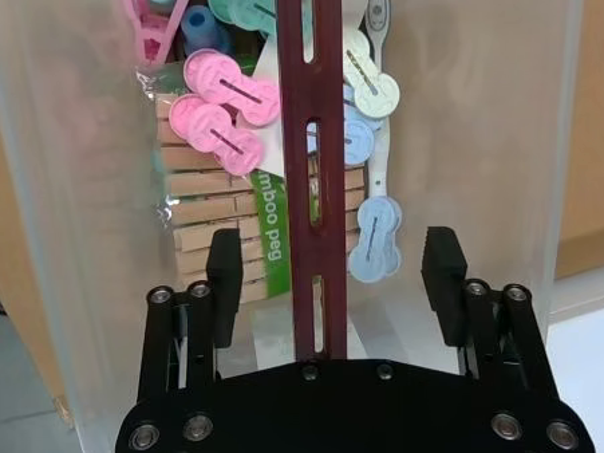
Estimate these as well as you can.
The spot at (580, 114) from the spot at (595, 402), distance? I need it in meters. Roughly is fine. 0.22 meters
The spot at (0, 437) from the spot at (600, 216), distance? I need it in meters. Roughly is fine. 1.06 meters
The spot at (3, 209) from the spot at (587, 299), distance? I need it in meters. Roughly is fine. 0.41 meters
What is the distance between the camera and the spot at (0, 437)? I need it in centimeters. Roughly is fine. 99 centimeters
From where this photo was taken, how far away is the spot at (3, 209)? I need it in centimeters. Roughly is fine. 33 centimeters
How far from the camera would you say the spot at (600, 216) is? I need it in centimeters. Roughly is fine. 39 centimeters
